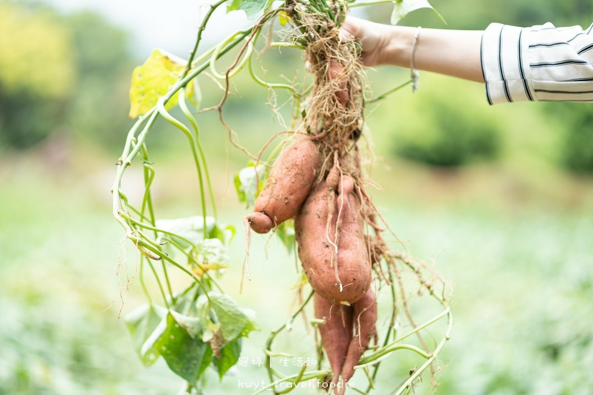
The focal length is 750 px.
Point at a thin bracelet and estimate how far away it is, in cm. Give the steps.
Pixel: (412, 69)
Opposite edges: (413, 92), (418, 26)
Apparent span = √((418 - 413)² + (92 - 26)²) = 66 px
True span ≈ 8.3 cm
Distance = focal length · true span / apparent span = 750 · 8.3 / 66 = 94.3 cm
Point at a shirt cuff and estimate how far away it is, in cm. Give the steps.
Pixel: (505, 64)
Opposite edges: (500, 24), (511, 101)
Apparent span = √((511 - 500)² + (101 - 24)²) = 78 px
True span ≈ 9.1 cm
Distance = focal length · true span / apparent span = 750 · 9.1 / 78 = 87.5 cm
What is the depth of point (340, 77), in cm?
81.4
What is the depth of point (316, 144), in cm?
83.8
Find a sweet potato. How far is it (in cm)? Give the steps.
Pixel: (324, 248)
Opposite edges: (318, 183), (347, 302)
Apparent span = √((347 - 318)² + (302 - 183)²) = 122 px
True span ≈ 12.8 cm
Distance = focal length · true span / apparent span = 750 · 12.8 / 122 = 78.7 cm
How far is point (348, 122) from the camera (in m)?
0.831
